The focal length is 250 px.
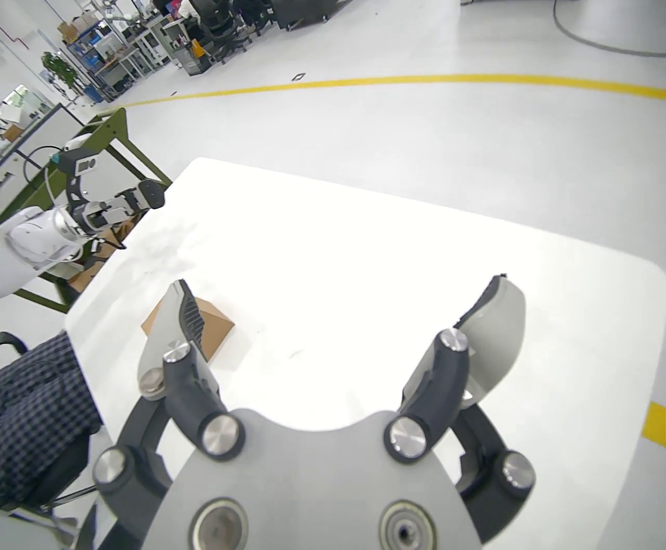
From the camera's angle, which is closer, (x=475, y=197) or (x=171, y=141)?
(x=475, y=197)

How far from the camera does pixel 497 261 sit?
0.990 feet

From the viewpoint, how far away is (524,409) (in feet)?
0.75

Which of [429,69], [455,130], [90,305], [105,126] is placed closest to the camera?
[90,305]

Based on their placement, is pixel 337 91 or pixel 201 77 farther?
pixel 201 77

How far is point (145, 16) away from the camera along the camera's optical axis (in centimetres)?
277.1

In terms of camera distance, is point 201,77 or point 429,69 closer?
point 429,69

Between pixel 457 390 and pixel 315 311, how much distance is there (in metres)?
0.30

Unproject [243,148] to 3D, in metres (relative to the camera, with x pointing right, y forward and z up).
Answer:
(-0.589, 1.785, 0.823)

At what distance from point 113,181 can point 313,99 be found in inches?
56.41

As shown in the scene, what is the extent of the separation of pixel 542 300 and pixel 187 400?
0.35m

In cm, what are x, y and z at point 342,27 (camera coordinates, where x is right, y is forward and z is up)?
(18.8, 241.9, 240.8)

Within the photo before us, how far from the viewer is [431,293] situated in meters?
0.32

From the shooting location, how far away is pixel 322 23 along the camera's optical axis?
8.788 ft

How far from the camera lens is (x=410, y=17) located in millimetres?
2090

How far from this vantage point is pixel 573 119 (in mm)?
1044

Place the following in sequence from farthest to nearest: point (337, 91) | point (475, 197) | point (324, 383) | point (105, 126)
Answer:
point (337, 91) → point (475, 197) → point (105, 126) → point (324, 383)

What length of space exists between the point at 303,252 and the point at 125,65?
4.66 meters

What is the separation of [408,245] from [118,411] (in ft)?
1.85

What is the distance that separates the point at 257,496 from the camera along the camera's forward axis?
46 millimetres

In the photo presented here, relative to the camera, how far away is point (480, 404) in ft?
0.80

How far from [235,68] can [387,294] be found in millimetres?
3422

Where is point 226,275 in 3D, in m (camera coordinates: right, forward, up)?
(-0.186, 0.469, -0.025)
